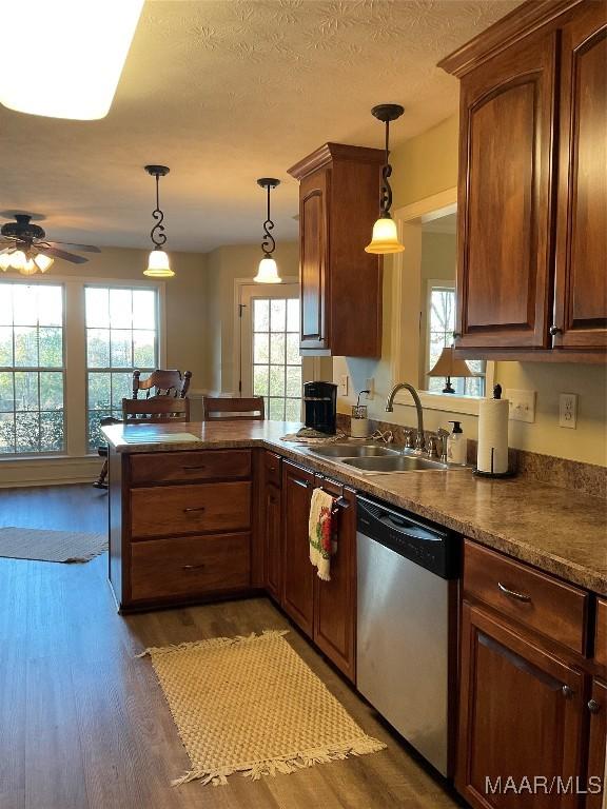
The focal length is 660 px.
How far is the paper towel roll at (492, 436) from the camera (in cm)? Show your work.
Edge pixels: (493, 398), (492, 474)
True span ≈ 27.0 cm
Span in the image = √((493 − 492)² + (474 − 398)²) = 76 px
Distance = focal length × true span / span in the image = 660 × 27.0 / 76 = 234.5 cm
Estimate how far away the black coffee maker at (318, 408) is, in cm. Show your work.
Edge pixels: (320, 381), (319, 433)
True span ≈ 29.2 cm
Span in the image = √((320 − 319)² + (433 − 381)²) = 52 px
Distance = focal length × true span / span in the image = 660 × 29.2 / 52 = 370.6 cm
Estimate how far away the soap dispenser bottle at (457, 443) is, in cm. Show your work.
Edge pixels: (456, 421), (456, 466)
True span ≈ 18.5 cm
Span in the image = 466 − 421 = 45 px
Distance = focal length × true span / span in the image = 660 × 18.5 / 45 = 271.3 cm
